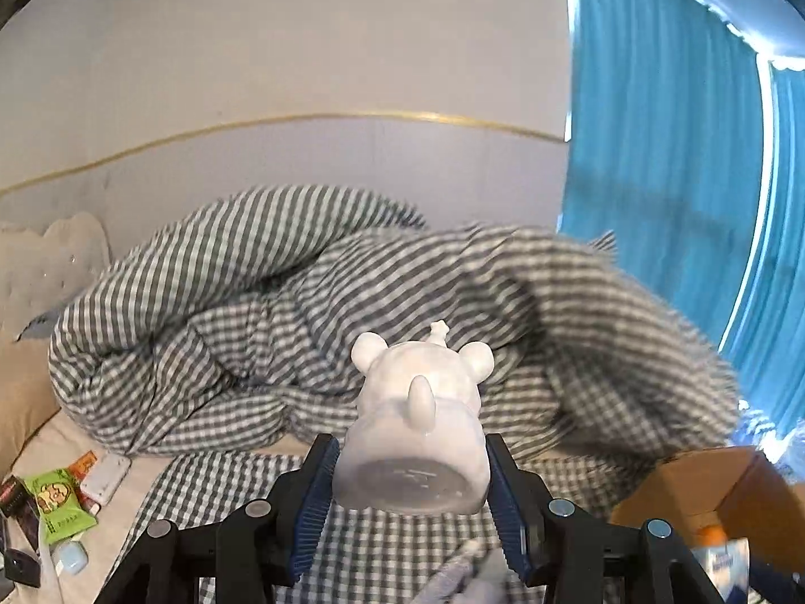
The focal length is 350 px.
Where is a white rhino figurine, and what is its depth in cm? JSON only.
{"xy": [413, 455], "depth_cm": 8.5}
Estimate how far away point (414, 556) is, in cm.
38.3
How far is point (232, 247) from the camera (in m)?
0.397
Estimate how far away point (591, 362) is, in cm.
42.7
